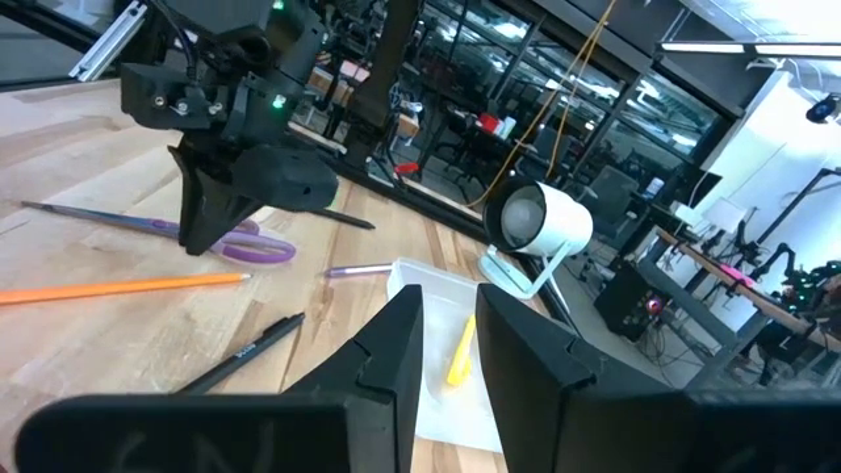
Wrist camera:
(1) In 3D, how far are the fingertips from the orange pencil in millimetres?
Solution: 290 mm
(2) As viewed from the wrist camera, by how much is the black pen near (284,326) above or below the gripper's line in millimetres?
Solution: down: 129 mm
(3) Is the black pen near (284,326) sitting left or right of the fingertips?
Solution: left
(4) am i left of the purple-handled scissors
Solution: no
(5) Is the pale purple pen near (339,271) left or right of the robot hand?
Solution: left
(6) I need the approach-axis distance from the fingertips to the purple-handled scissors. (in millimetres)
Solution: 296 mm
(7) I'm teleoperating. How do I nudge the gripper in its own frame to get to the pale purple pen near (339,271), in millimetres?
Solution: left: 97 mm / down: 141 mm / forward: 319 mm
